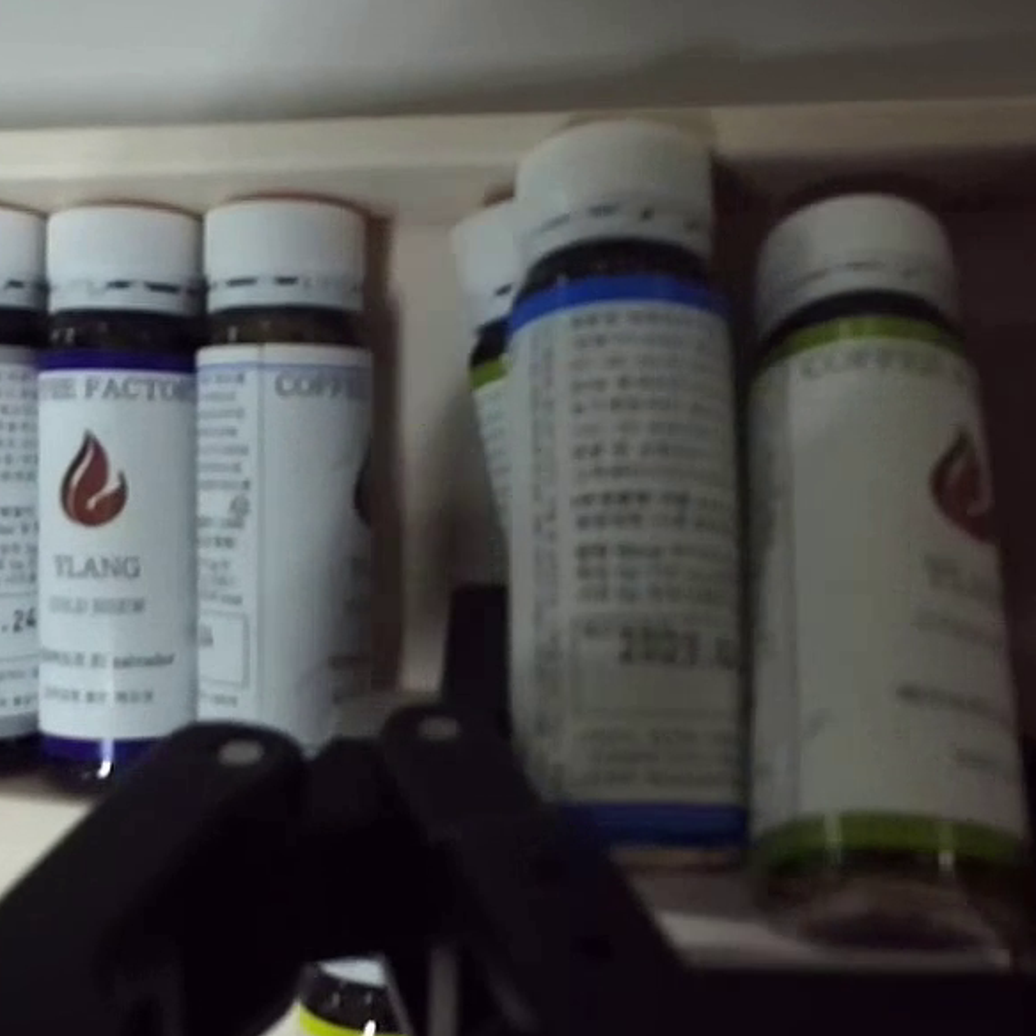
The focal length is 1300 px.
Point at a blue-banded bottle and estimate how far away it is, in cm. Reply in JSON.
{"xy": [625, 559], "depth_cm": 13.3}
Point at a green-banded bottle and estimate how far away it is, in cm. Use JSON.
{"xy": [886, 595], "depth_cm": 12.7}
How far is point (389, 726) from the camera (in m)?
0.13
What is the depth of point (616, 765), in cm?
12.8
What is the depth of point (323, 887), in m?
0.12
